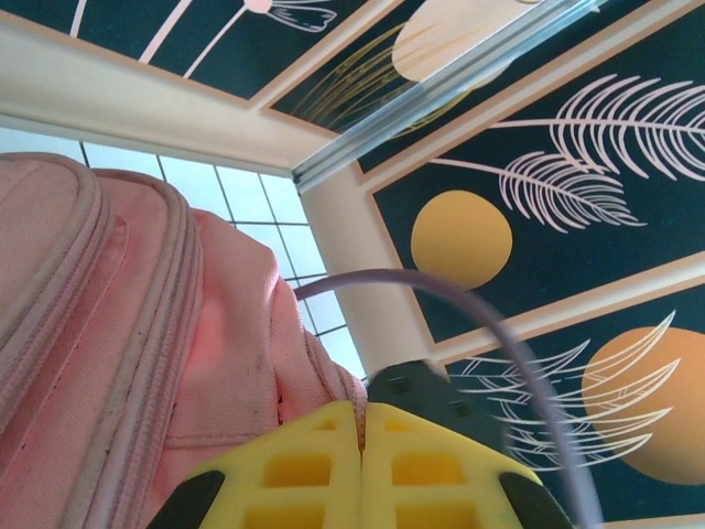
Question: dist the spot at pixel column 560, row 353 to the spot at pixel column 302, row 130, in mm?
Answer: Approximately 568 millimetres.

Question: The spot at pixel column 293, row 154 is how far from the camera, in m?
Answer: The spot at pixel column 293, row 154 sits about 0.834 metres away.

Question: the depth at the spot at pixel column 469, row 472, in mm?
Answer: Close to 64 millimetres.

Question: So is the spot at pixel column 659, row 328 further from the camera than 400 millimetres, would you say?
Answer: Yes.

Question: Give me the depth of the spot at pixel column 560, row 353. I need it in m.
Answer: 0.703 metres.

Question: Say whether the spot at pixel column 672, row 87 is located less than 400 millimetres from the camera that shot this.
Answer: No.

